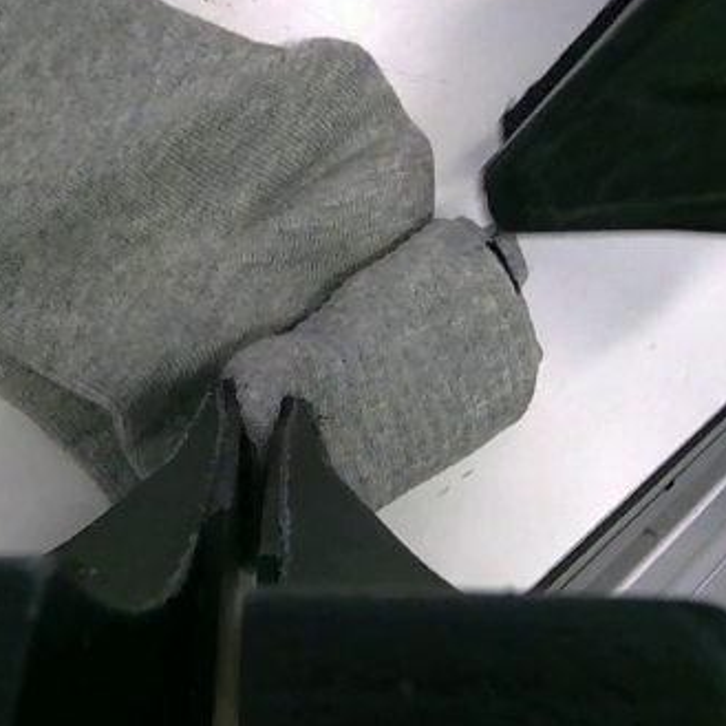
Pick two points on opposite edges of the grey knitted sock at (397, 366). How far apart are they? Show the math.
True size: about 3.9 cm
Edges: (342, 286), (458, 456)
Apparent size = sqrt((458 - 342)^2 + (456 - 286)^2) = 206 px
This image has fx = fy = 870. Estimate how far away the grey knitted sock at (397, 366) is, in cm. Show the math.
Distance from the camera = focal length * true size / apparent size = 870 * 3.9 / 206 = 16.5 cm
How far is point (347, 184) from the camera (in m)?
0.175
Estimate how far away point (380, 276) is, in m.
0.167
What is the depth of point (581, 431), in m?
0.222
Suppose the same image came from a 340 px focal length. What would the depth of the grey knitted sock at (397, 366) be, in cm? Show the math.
Distance from the camera = focal length * true size / apparent size = 340 * 3.9 / 206 = 6.4 cm
